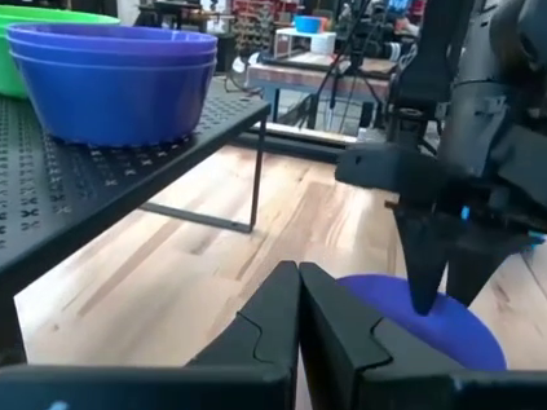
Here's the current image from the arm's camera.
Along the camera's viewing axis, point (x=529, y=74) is 9 in out.
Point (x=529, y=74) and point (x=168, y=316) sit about 11 in from each other.
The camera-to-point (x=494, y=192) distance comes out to 10 in.
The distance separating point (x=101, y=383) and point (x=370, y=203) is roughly 21 in.
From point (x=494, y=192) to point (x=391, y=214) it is 10 in.
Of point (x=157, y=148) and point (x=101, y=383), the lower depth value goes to point (x=101, y=383).
